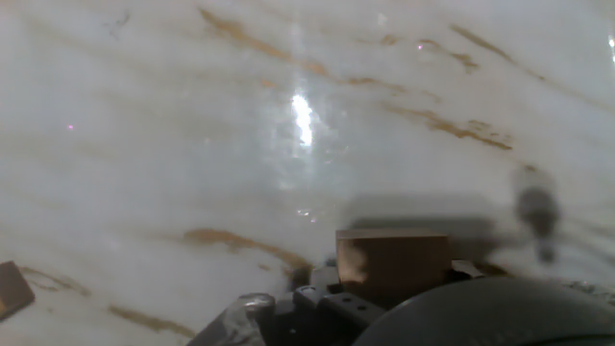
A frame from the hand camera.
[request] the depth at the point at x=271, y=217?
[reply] 30.1 cm.
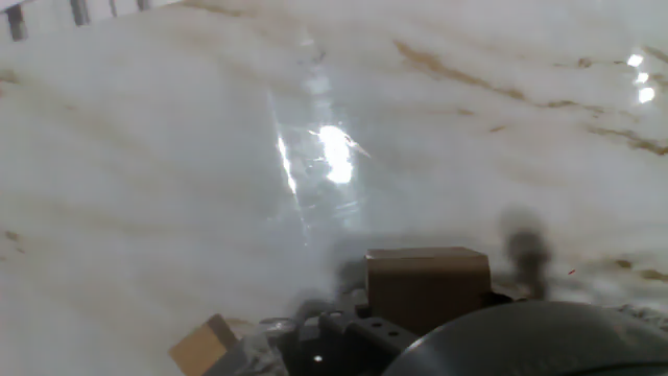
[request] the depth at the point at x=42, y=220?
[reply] 31.4 cm.
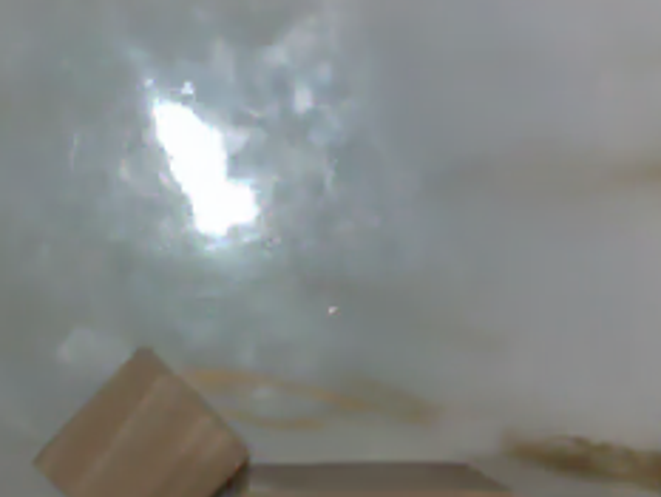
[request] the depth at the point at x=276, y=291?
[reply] 26.9 cm.
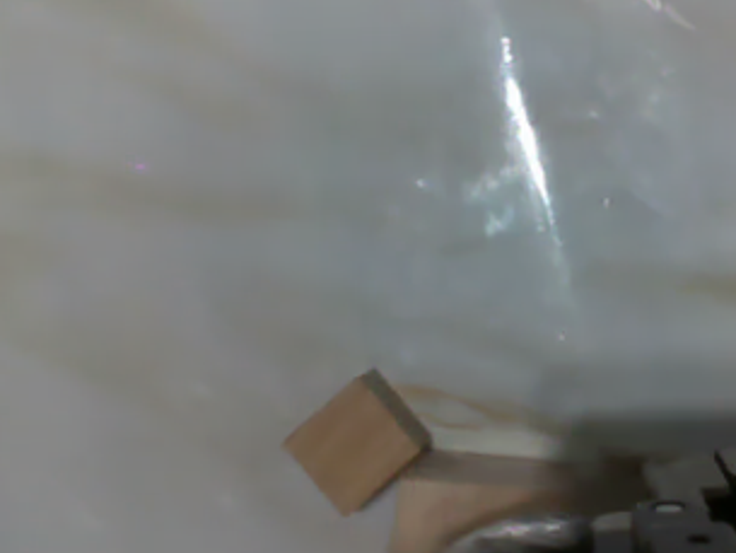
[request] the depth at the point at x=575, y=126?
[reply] 34.4 cm.
